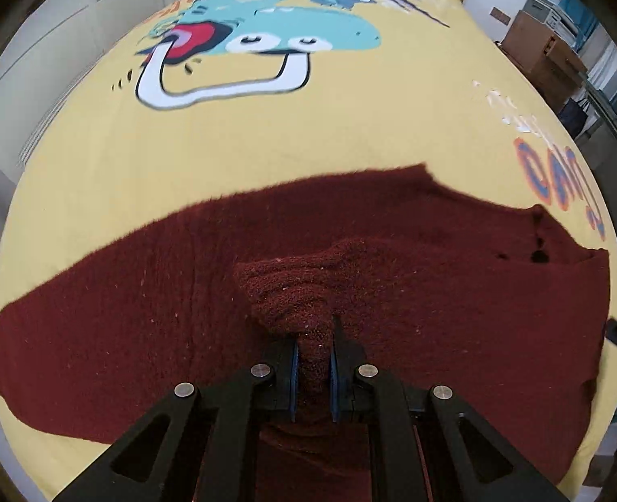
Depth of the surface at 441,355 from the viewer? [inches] 4.8
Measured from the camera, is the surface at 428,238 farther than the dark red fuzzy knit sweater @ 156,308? yes
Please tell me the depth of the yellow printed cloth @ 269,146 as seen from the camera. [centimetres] 18.2
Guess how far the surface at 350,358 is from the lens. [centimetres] 8.2
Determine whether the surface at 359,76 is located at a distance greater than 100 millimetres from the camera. yes
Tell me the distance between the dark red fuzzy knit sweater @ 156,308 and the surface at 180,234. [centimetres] 4.7
